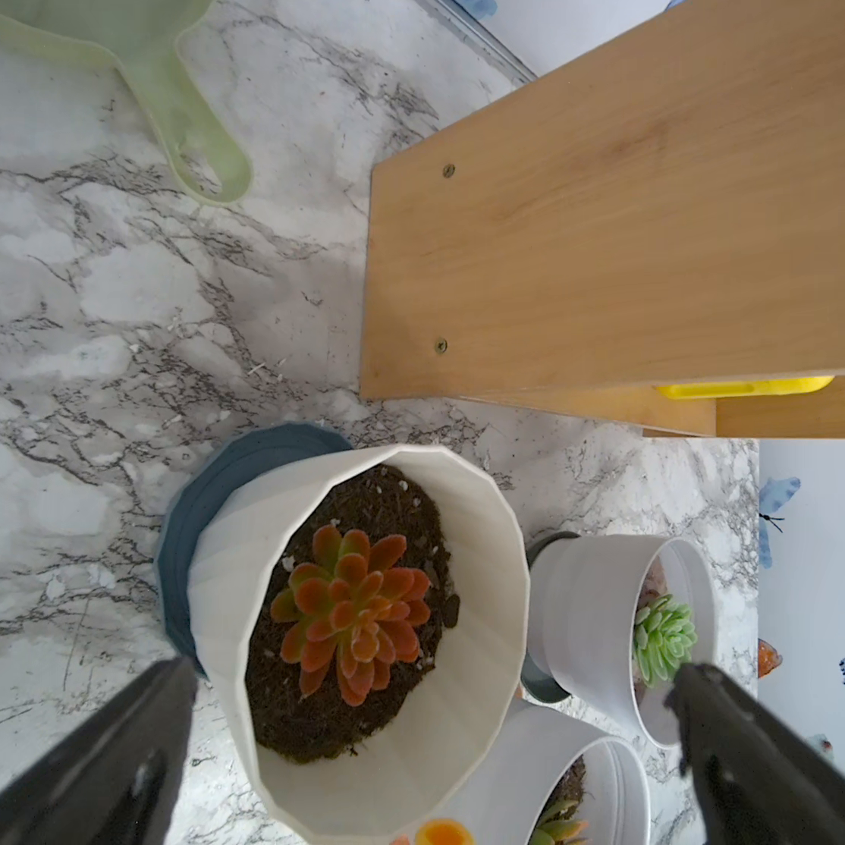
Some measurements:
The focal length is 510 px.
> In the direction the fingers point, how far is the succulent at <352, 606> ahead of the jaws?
~85 millimetres
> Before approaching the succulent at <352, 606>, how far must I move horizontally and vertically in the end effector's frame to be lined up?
32 millimetres to the left, 74 millimetres down
